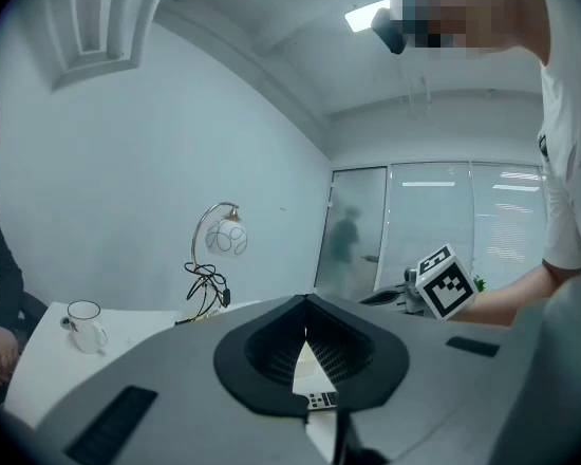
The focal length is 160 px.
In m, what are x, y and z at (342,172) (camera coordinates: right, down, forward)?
(0.840, -0.967, 2.386)

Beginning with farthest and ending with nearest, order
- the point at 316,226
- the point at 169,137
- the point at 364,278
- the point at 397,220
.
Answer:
the point at 316,226 > the point at 364,278 > the point at 397,220 > the point at 169,137

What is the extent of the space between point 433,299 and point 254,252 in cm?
156.5

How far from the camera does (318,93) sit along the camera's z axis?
209.1cm

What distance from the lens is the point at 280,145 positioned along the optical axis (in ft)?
5.506

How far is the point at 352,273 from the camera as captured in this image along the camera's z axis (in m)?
2.099

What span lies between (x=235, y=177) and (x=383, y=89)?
97.30 inches

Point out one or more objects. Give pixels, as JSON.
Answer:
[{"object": "distant remote", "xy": [321, 398]}]

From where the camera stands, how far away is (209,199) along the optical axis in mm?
1227

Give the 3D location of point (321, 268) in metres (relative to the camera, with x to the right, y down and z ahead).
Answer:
(0.474, 0.567, 2.411)

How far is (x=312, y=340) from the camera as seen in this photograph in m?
0.101

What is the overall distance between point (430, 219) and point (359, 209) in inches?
37.43

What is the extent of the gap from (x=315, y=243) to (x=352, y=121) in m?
2.297

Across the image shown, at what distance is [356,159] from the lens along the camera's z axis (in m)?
2.240

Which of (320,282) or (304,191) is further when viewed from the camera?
(320,282)

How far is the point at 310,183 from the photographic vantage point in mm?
2143

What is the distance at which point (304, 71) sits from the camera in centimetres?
169.6

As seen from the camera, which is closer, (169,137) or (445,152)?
(169,137)
